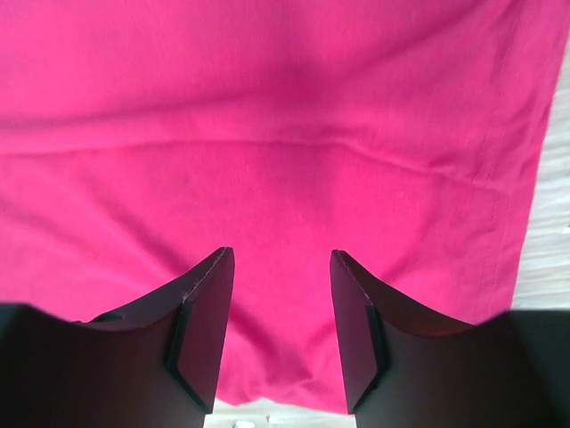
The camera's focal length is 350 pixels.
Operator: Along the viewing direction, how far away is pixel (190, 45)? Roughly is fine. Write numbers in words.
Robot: Twenty-one centimetres
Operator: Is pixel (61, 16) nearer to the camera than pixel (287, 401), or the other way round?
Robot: Pixel (61, 16)
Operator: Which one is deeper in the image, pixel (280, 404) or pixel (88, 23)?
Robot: Pixel (280, 404)
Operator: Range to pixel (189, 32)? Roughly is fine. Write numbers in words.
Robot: Twenty centimetres
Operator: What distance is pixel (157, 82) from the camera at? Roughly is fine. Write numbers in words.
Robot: Twenty-two centimetres
